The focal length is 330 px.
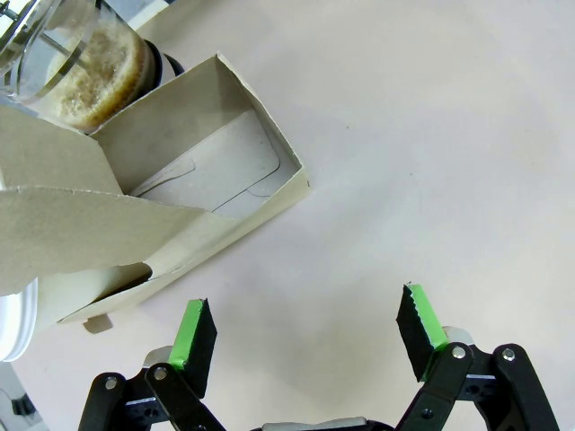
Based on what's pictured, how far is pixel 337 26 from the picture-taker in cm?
24.7

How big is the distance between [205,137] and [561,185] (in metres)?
0.309

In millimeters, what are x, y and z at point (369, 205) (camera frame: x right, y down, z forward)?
(61, -11, 235)

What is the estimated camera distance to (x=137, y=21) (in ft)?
0.910

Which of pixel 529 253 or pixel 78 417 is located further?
pixel 78 417

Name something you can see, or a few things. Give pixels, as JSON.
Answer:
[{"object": "clear handled pitcher", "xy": [40, 30]}]

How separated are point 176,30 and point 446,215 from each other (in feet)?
0.971

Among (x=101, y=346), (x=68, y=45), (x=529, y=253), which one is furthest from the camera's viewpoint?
(x=101, y=346)

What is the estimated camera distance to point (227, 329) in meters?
0.245

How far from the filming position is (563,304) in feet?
0.667

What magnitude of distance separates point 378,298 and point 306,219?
80 millimetres

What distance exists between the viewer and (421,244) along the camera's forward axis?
22.7 centimetres

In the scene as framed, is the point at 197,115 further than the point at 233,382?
No

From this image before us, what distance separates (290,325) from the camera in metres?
0.238

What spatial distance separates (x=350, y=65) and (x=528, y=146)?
0.548ft

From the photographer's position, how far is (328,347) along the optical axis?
9.16 inches

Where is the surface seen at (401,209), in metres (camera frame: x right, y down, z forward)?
(0.084, -0.008, 0.231)

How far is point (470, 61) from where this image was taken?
228mm
